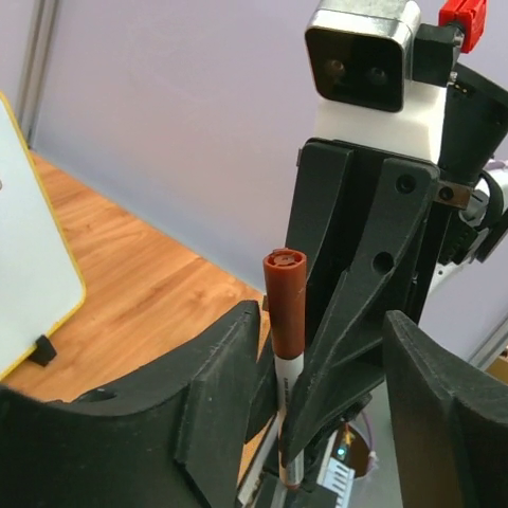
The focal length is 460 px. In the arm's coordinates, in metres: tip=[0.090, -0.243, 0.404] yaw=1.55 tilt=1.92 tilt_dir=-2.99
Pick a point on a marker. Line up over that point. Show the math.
Marker: at (286, 261)
Spot straight below the gripper: (293, 359)
Offset right in the image ~ -0.018 m
Offset up in the image ~ -0.005 m, after correcting for the viewing angle (in raw pixels, the point is above the landing spot)
Image right, in the arm's axes = (cos(yaw), sin(yaw)) = (cos(1.55), sin(1.55)) = (0.021, 1.000)
Image up, in the arm's axes = (-sin(yaw), cos(yaw)) = (-1.000, 0.021)
Move = offset right * image right + offset up * image up = -0.018 * (0.021, 1.000) + (-0.005) * (-1.000, 0.021) = (0.005, -0.018) m
Goal = tip + move = (0.090, -0.243) + (0.005, -0.018) = (0.095, -0.261) m
Length of the move = sqrt(0.005**2 + (-0.018)**2) = 0.019 m
Lined up to begin with (within 0.02 m)? 0.019 < 0.02, so yes
